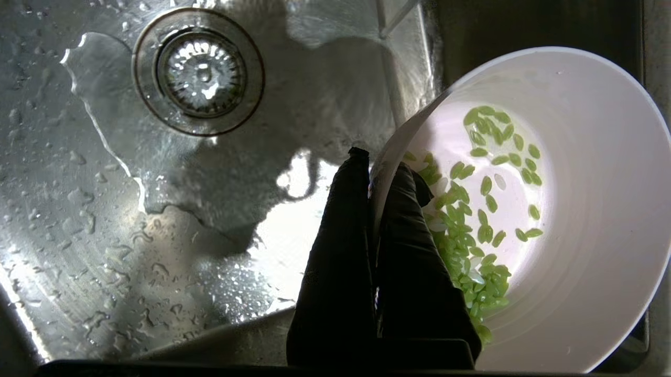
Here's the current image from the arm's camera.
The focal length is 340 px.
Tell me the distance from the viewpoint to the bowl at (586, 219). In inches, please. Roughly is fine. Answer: 6
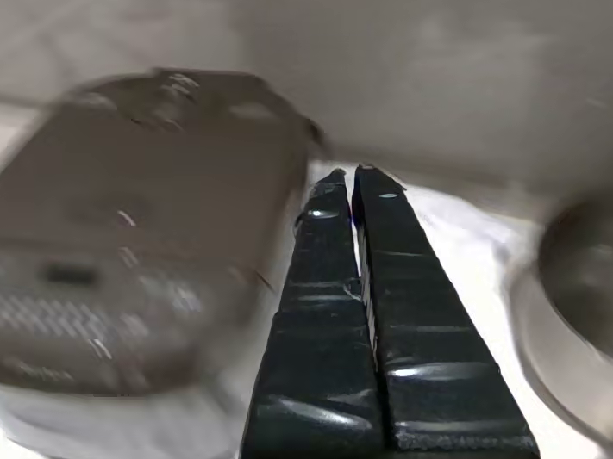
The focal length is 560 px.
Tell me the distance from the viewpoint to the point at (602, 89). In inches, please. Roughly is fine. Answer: 23
